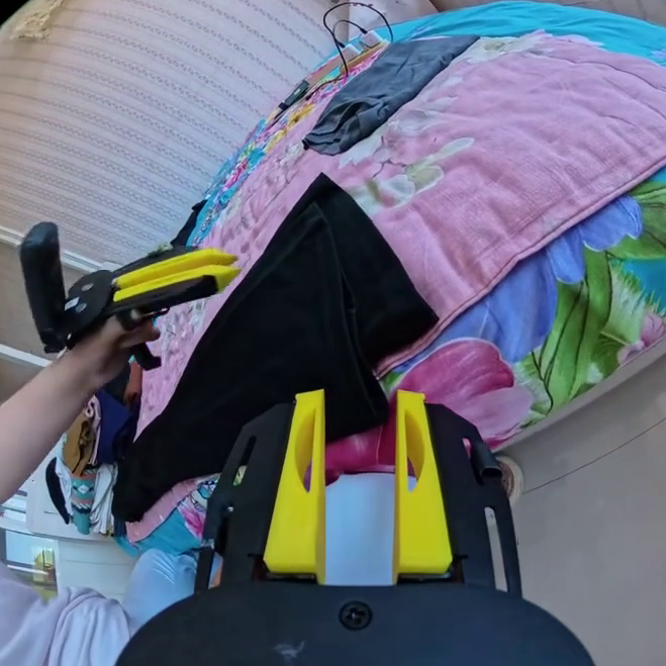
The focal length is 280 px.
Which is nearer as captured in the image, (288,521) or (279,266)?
(288,521)

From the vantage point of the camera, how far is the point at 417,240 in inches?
8.30

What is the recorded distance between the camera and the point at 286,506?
0.064 m

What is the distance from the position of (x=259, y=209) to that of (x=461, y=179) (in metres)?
0.460

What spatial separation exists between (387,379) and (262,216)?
1.453 ft

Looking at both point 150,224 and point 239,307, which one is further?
point 150,224

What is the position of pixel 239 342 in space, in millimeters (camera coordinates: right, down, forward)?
(-121, 9, 356)

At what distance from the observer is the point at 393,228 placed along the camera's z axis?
0.236 meters

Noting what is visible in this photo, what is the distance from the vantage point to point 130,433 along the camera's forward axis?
2.850 ft

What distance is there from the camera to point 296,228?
13.55 inches

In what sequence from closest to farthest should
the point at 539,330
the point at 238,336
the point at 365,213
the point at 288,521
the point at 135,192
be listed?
the point at 288,521, the point at 539,330, the point at 365,213, the point at 238,336, the point at 135,192

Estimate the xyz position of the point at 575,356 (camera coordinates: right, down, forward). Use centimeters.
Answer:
(15.8, 0.7, 14.3)

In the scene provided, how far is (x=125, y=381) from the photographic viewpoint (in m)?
0.994

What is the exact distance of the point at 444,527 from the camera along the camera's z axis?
0.055 m

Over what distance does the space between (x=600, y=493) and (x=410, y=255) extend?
0.690 meters

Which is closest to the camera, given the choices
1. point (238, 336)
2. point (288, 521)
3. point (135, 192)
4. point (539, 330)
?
point (288, 521)

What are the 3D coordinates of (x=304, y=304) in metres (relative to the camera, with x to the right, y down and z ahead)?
(-0.028, -0.028, 0.279)

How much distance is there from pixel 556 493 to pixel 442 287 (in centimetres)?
65.0

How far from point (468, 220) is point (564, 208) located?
6.7cm

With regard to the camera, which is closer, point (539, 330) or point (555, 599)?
point (539, 330)

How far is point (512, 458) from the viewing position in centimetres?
56.7

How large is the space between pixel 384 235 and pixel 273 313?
0.146 m

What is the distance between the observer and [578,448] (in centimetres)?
46.3
